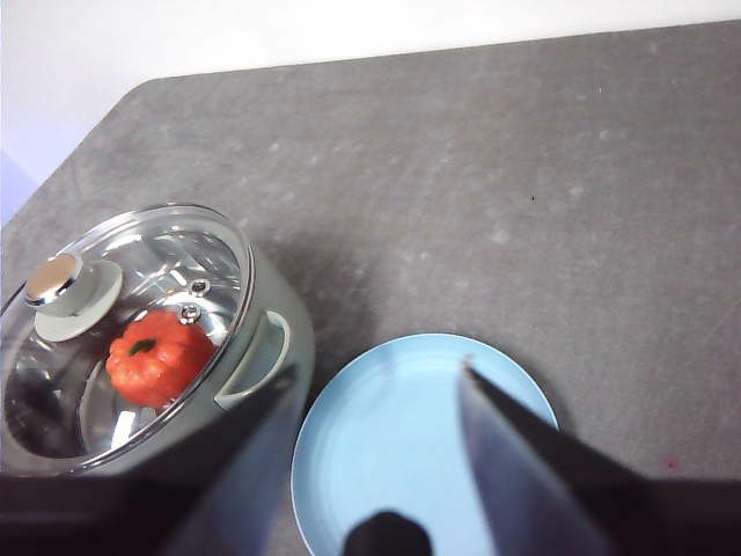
### In the camera image, which side of the lid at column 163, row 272, right or left, is the one nearer the gripper?
Right.

### If the image were mirrored left to right before planning, on which side, left or right, would the lid appear?
Right.

